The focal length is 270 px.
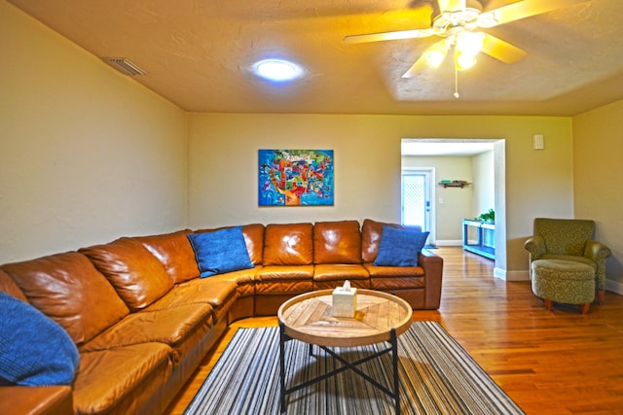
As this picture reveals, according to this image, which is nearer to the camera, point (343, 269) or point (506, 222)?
point (343, 269)

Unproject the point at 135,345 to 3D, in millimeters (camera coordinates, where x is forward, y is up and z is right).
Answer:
(1412, -731, -930)

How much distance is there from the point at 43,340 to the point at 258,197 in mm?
2742

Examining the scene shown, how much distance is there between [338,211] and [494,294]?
2.20 metres

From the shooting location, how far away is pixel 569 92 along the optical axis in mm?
2959

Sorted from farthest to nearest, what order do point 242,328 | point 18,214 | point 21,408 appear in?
point 242,328
point 18,214
point 21,408

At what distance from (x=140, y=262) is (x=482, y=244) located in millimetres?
6621

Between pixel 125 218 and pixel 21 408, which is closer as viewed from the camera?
pixel 21 408

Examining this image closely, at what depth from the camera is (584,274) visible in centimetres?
267

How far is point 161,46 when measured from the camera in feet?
6.60

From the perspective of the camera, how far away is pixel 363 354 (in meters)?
2.03

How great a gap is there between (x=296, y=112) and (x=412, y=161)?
13.8 ft

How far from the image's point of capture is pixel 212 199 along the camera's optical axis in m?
3.69

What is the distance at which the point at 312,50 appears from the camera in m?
2.06

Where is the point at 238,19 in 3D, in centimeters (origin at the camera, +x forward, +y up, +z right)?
(172, 121, -47)

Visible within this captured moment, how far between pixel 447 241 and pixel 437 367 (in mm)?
5567

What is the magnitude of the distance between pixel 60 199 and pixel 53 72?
87cm

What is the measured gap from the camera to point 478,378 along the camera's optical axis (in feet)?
5.77

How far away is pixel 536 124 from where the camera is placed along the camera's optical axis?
386 cm

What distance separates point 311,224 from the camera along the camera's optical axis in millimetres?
3471

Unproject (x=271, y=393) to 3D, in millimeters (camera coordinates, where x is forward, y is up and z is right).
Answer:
(1658, -1155, -251)

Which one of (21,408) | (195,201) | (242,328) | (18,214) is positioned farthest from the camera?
(195,201)

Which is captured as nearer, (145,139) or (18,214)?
(18,214)
